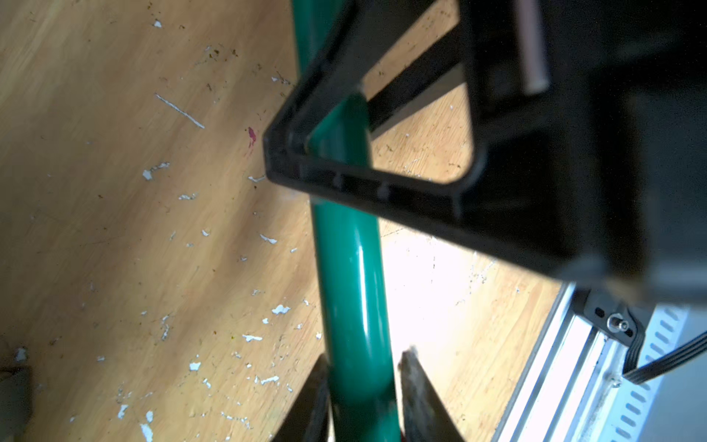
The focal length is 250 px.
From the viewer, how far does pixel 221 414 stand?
0.530 ft

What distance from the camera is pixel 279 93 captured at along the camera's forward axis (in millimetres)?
164

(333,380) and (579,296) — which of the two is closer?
(333,380)

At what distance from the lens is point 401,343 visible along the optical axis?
18.5 cm

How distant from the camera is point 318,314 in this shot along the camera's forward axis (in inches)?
6.78

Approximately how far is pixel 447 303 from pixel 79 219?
245 millimetres

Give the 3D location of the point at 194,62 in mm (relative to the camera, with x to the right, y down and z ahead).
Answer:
(-103, -94, 154)

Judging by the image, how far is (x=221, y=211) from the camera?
159 mm

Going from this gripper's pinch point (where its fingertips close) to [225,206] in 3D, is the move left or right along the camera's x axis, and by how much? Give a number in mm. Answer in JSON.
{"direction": "left", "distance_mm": 86}

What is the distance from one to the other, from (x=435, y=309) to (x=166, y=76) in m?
0.233

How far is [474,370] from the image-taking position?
0.650 ft

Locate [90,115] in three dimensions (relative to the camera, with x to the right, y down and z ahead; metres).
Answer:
(-0.157, -0.059, 0.145)

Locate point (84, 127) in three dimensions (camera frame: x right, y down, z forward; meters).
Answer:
(-0.160, -0.052, 0.144)

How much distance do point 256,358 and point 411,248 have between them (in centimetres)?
12.8

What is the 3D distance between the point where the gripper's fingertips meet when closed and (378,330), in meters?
0.026

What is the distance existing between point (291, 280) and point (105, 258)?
109 millimetres

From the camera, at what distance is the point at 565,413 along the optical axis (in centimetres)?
21.2

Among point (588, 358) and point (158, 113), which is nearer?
point (158, 113)

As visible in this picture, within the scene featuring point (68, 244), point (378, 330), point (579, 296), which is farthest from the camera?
point (579, 296)

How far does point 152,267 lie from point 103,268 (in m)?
0.026

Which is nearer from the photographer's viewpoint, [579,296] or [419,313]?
[419,313]

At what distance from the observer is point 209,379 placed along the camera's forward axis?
0.524ft

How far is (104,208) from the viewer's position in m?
0.147

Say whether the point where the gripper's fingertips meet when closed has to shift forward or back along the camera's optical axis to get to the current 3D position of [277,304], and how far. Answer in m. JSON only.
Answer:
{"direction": "forward", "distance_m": 0.071}

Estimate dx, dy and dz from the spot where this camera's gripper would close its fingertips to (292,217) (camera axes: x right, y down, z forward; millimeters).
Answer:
(-45, -53, 72)

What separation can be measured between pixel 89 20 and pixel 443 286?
275mm

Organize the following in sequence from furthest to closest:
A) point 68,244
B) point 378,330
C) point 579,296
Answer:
1. point 579,296
2. point 68,244
3. point 378,330
